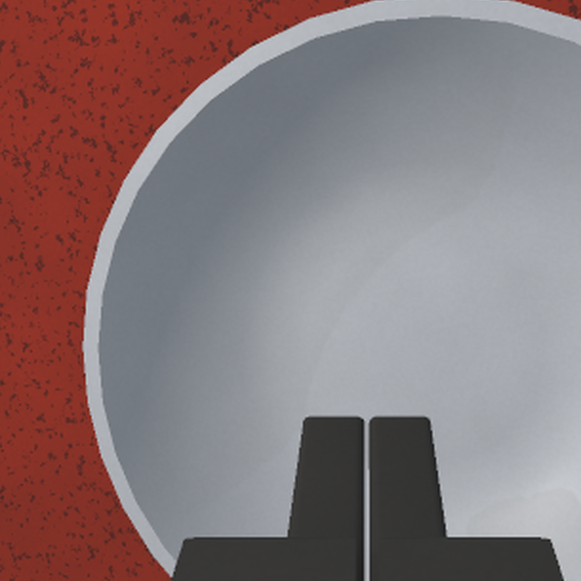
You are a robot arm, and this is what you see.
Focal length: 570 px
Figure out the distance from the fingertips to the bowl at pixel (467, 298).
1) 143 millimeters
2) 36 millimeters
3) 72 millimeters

2

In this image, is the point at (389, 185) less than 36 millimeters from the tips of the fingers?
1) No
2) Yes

1

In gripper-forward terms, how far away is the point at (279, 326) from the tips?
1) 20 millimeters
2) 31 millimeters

2

